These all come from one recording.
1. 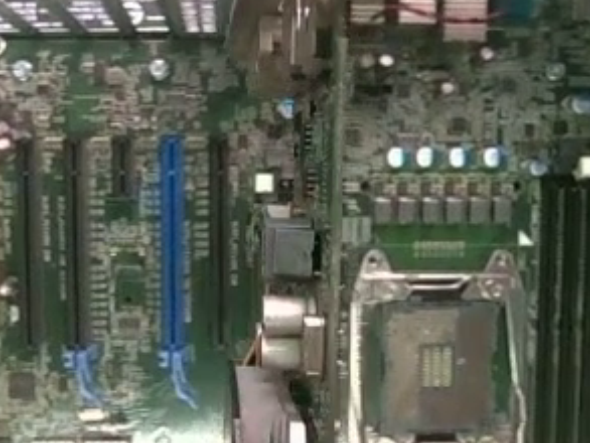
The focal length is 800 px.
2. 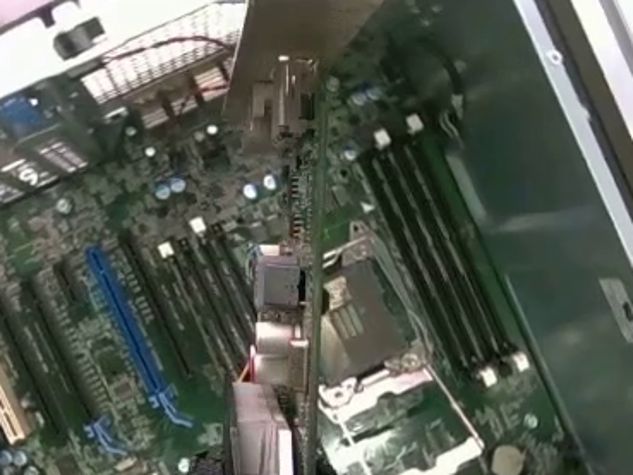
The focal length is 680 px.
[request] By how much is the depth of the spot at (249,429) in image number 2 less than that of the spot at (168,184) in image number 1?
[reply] 20.3 cm.
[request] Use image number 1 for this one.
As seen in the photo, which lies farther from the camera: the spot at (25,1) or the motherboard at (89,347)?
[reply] The motherboard at (89,347).
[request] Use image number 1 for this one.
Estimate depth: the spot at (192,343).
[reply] 34.1 cm.
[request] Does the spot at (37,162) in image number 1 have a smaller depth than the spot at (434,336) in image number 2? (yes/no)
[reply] Yes.
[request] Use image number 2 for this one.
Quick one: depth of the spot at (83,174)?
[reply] 37.7 cm.
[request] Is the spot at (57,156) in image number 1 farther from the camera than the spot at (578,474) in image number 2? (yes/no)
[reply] No.
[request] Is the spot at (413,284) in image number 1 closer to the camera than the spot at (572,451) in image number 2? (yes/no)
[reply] Yes.
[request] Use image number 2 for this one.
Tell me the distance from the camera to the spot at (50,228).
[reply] 37.3 cm.
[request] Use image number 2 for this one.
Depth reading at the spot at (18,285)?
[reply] 36.7 cm.
